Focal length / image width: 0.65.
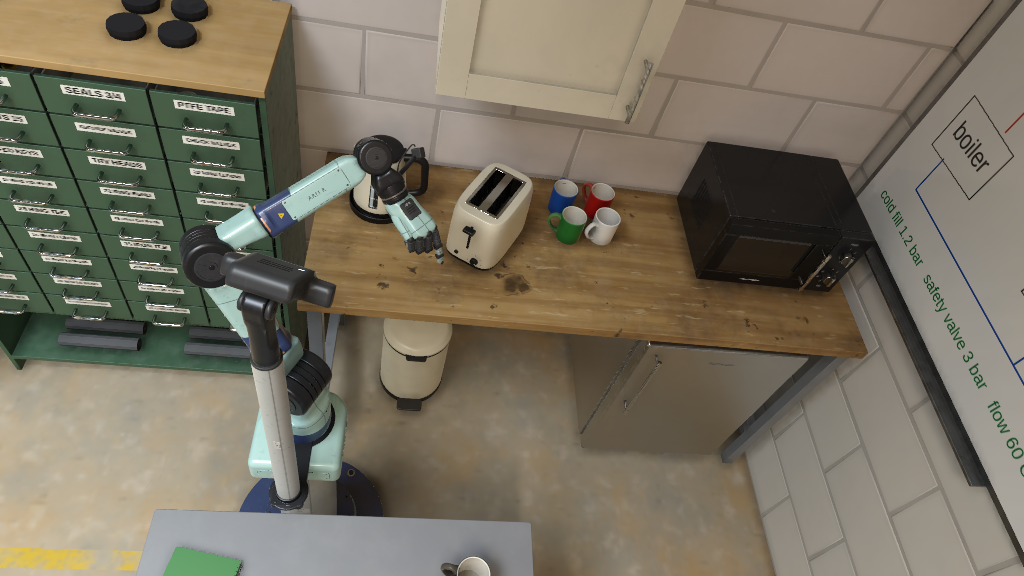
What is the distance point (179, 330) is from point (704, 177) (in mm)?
1974

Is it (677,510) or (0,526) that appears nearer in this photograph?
(0,526)

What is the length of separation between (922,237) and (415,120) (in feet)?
5.030

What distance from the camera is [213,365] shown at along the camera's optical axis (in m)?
2.504

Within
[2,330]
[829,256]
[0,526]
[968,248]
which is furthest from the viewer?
[2,330]

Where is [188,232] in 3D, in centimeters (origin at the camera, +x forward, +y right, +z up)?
(132.7, -63.2, 10.8)

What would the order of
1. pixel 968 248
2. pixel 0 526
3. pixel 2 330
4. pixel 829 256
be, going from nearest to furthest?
pixel 968 248 → pixel 829 256 → pixel 0 526 → pixel 2 330

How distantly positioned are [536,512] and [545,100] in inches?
61.12

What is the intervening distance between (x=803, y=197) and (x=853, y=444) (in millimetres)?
822

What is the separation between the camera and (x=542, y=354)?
293.9cm

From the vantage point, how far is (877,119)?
213.2 centimetres

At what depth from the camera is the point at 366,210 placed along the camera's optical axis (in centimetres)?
199.5

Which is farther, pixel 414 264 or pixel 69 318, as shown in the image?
pixel 69 318

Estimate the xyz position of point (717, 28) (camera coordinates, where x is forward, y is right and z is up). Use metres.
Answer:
(1.864, 0.564, 0.712)

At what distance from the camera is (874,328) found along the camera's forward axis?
7.048 feet

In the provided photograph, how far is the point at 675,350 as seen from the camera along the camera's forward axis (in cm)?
209.8

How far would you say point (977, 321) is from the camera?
1755 mm

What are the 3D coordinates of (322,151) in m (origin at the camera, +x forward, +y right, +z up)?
(2.167, -0.605, 0.436)

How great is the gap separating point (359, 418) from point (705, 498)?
1389 millimetres

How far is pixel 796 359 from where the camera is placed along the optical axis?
216.5cm

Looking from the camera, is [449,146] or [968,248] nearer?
[968,248]

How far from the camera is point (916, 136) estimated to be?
202.6 cm

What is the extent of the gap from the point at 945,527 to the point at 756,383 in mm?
659
